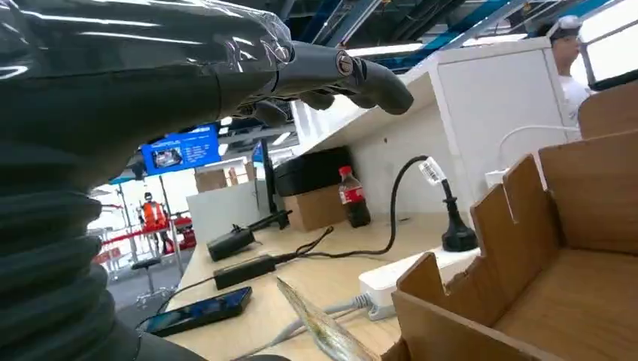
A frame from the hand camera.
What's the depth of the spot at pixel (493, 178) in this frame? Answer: 39.5 centimeters.
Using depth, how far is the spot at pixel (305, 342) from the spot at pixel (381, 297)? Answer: 8.6 centimeters.
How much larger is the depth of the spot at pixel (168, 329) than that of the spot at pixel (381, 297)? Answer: 7.7 centimeters.
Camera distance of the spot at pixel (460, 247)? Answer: 33.4 centimeters.
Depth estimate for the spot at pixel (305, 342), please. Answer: 29.1 centimeters.
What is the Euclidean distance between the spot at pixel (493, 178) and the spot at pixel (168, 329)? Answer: 44.2 centimeters.
